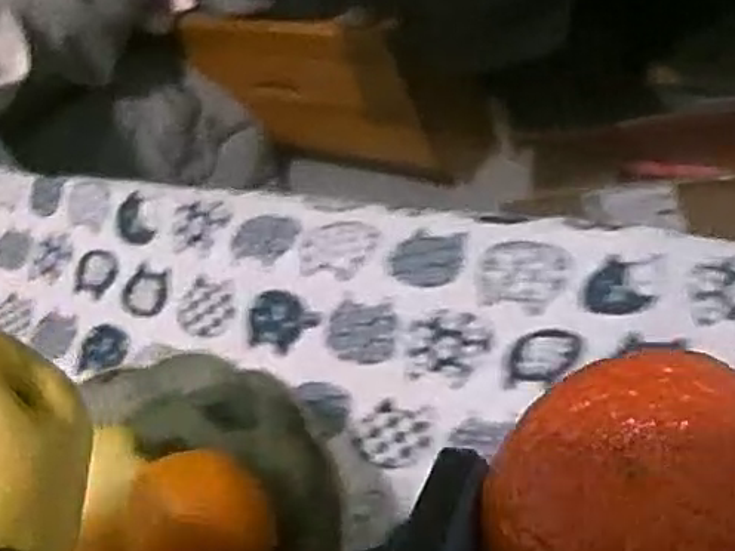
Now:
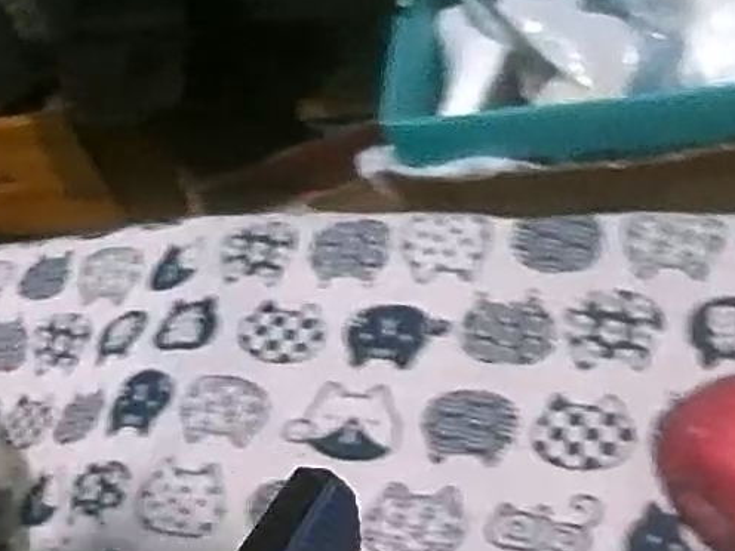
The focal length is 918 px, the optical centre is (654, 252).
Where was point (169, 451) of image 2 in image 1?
hidden
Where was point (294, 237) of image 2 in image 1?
out of view
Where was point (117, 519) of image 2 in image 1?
out of view
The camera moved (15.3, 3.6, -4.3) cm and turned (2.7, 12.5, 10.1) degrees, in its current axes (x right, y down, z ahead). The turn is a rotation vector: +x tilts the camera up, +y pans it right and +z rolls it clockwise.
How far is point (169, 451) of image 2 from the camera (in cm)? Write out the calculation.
Match in image 1: hidden, so can't triangulate
Estimated depth ≈ 35.8 cm
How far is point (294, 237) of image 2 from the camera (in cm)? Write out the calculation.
Match in image 1: out of view, so can't triangulate
Estimated depth ≈ 42.6 cm
